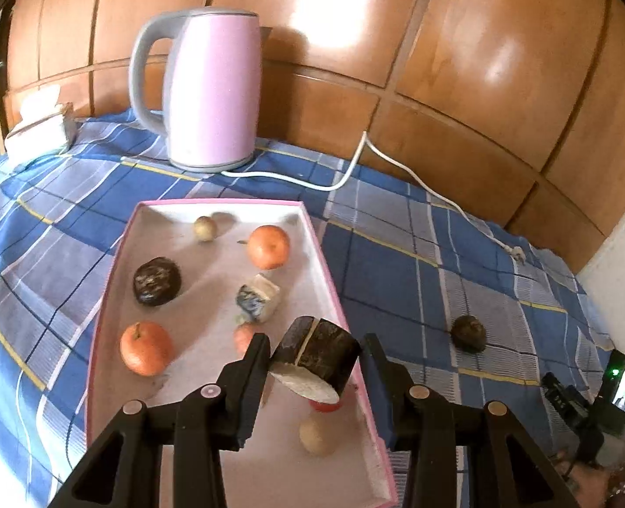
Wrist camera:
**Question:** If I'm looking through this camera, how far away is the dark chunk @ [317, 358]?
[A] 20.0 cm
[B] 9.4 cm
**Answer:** B

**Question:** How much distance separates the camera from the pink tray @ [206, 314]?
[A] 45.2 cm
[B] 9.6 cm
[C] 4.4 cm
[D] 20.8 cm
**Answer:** D

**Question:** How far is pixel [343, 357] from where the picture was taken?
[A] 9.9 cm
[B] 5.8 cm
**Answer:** A

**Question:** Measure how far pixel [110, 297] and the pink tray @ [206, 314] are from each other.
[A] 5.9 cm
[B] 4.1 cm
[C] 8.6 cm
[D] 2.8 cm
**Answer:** C

